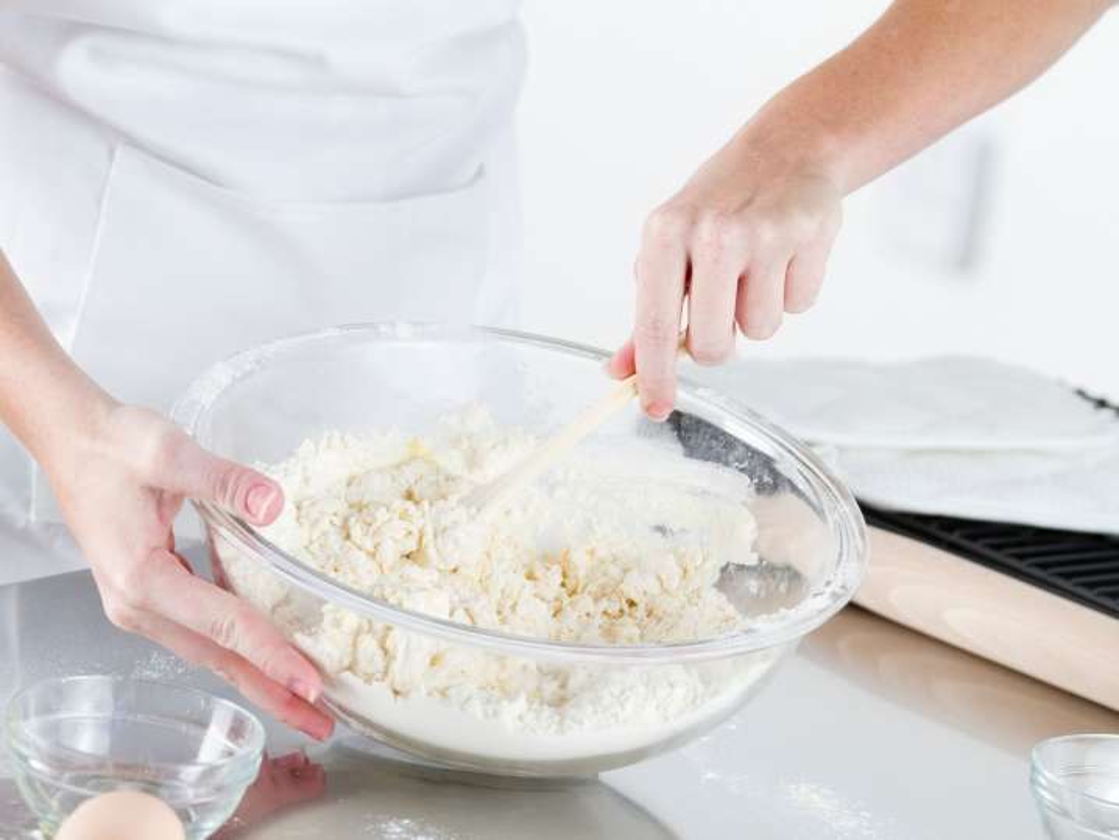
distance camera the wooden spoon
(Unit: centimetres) 111.3 centimetres
